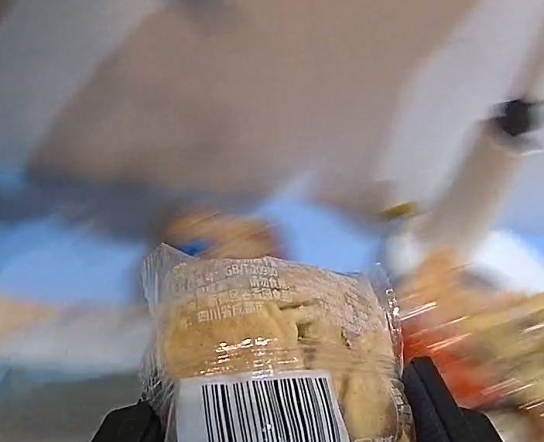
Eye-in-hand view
From the viewpoint of this photo, the surface at (542, 162) is 379 mm away.
From the viewpoint of this photo, the surface at (221, 22) is 290 mm away.
From the viewpoint of this photo, the surface at (367, 98) is 333 mm away.
From the viewpoint of this photo, the surface at (311, 356) is 96 mm away.
From the viewpoint of this photo, the surface at (177, 288) is 103 mm away.
From the viewpoint of this photo, the surface at (425, 163) is 373 mm away.
